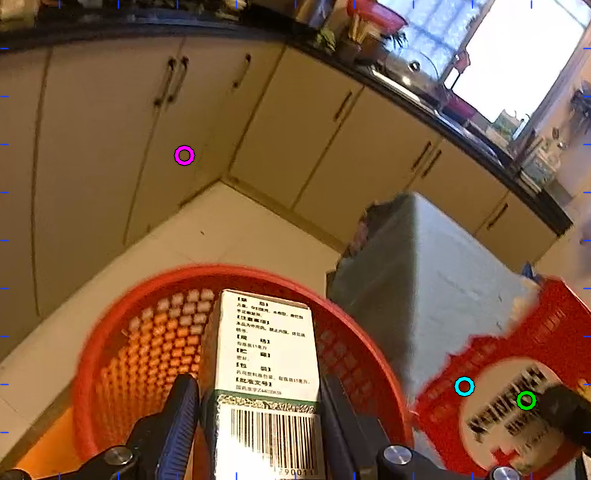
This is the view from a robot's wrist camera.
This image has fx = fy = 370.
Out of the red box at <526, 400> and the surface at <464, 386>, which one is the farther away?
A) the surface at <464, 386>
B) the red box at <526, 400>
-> A)
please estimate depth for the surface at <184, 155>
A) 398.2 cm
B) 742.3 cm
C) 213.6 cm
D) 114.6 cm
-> D)
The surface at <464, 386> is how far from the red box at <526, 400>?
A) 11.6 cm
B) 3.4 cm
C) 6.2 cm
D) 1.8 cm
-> B)
